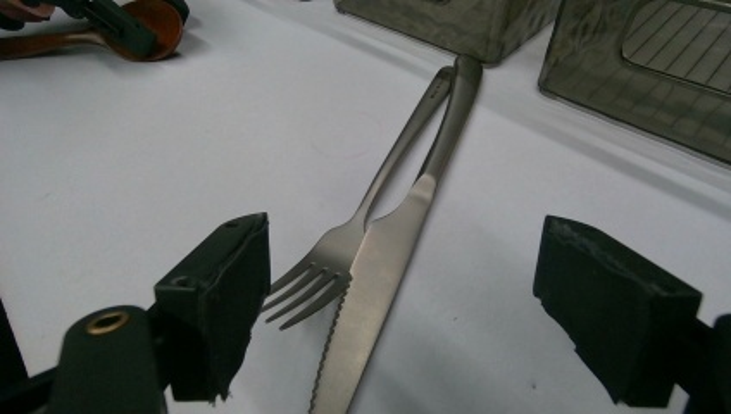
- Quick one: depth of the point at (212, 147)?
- roughly 0.210 m
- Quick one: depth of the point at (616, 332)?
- roughly 0.071 m
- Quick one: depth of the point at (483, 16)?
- roughly 0.212 m
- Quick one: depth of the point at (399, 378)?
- roughly 0.126 m
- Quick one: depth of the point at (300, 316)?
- roughly 0.143 m
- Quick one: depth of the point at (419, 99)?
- roughly 0.217 m
